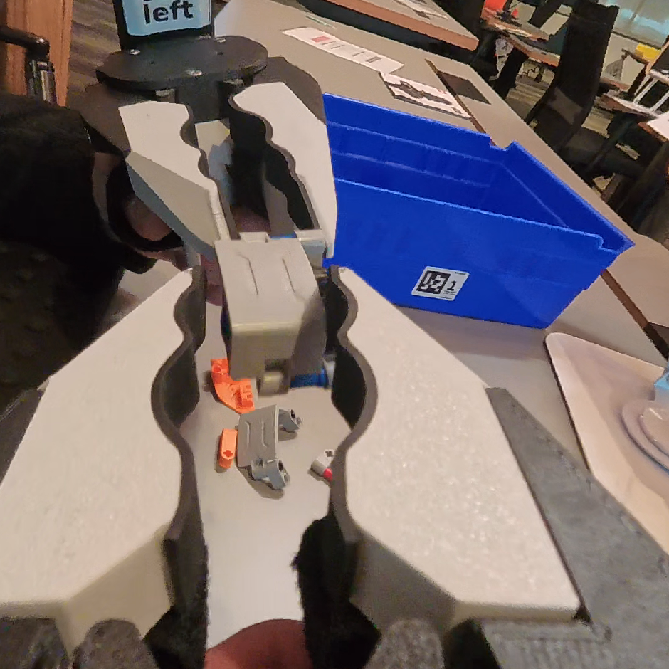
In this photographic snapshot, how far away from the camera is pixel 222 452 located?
0.30m

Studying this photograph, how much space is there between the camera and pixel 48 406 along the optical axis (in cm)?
8.4

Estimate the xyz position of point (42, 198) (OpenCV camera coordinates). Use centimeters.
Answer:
(-18.1, -8.4, 33.1)

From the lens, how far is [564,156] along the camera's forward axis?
2729 millimetres

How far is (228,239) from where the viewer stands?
0.16 metres

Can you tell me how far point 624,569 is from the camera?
7.1 centimetres

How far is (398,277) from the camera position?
47.1 cm

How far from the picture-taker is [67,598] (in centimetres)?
6.0

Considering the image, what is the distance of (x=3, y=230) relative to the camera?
34.4 cm

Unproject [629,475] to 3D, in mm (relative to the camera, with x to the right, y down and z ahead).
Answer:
(196, 95, 420)

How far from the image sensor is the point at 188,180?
17.2 centimetres
